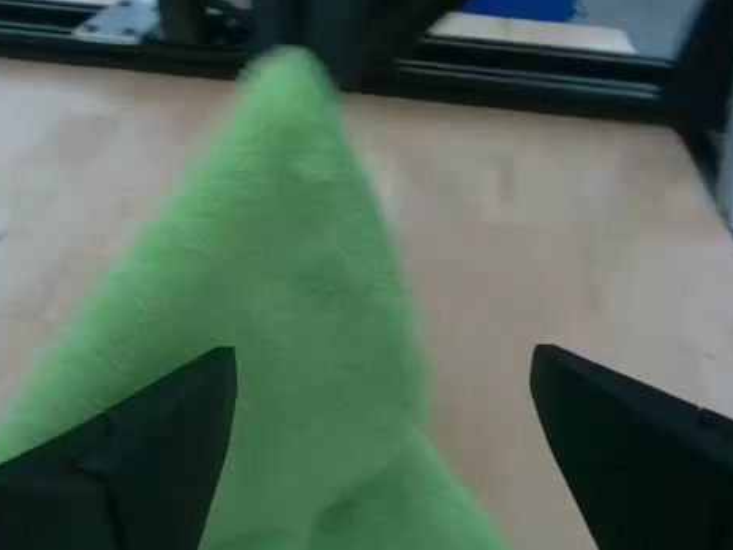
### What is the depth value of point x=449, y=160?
Looks like 331 mm.

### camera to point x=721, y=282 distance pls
266 mm, roughly.

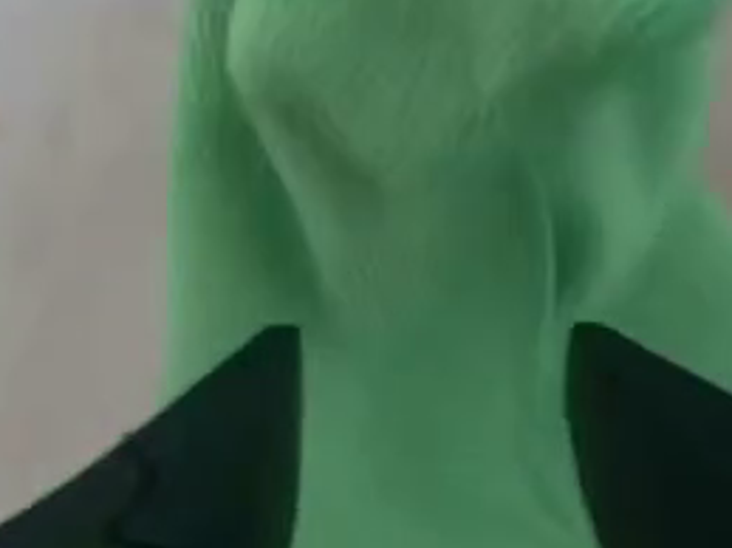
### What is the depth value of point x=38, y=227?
Looks like 258 mm.

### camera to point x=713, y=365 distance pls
218 mm, roughly.

